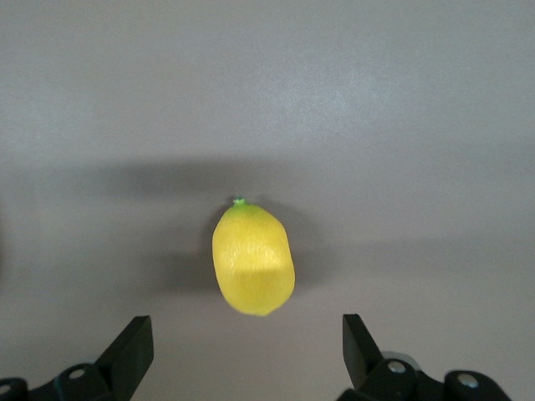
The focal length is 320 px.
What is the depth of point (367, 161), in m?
0.27
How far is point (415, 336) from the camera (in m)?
0.30
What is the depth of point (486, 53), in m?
0.25
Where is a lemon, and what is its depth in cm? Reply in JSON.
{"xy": [253, 265], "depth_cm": 22.8}
